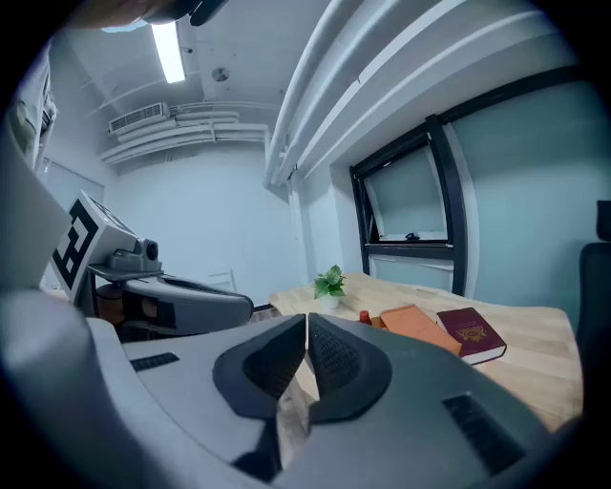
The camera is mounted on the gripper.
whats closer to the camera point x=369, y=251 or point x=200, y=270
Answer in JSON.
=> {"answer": "point x=369, y=251"}
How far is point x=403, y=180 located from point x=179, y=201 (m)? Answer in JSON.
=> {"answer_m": 2.83}
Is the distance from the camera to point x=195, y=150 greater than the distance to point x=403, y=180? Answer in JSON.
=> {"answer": true}
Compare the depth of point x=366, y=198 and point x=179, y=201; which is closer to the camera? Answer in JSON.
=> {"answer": "point x=366, y=198"}
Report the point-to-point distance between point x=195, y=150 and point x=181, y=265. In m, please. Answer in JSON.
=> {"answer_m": 1.84}
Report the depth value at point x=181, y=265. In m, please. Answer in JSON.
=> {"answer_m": 1.73}
